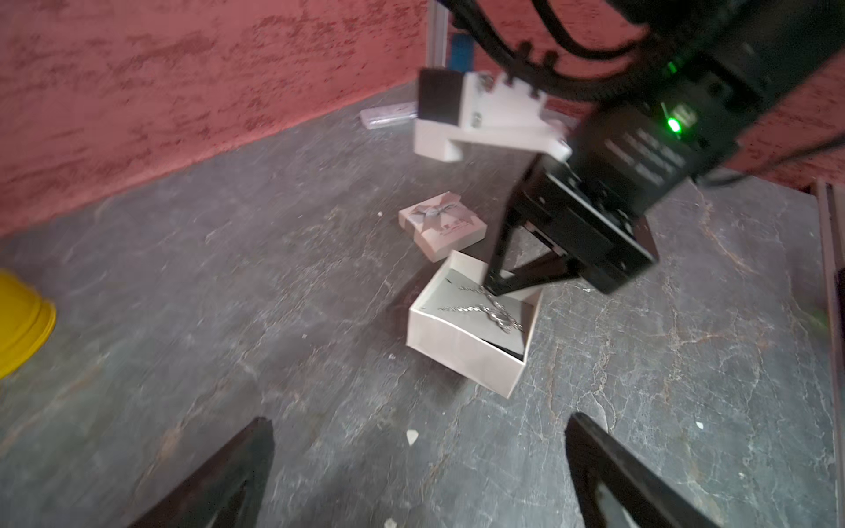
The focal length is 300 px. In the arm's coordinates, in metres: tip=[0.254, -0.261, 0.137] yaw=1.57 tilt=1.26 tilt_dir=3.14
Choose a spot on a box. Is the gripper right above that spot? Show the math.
Box: pixel (462, 339)
Where the gripper would land: (417, 504)
Offset right in the image ~ 0.026 m
Offset up in the image ~ 0.063 m
Image right, in the arm's axes = (cos(yaw), sin(yaw)) = (cos(1.57), sin(1.57)) = (0.001, 1.000)
Image up, in the arm's axes = (-sin(yaw), cos(yaw)) = (-1.000, 0.001)
Move = offset right * image right + offset up * image up = 0.026 * (0.001, 1.000) + 0.063 * (-1.000, 0.001) = (-0.063, 0.026) m
New position = tip + move = (0.254, -0.261) + (-0.063, 0.026) = (0.191, -0.235) m
Distance to move = sqrt((-0.063)**2 + 0.026**2) = 0.068 m
Lined up (within 0.02 m)? 0.068 >= 0.02, so no
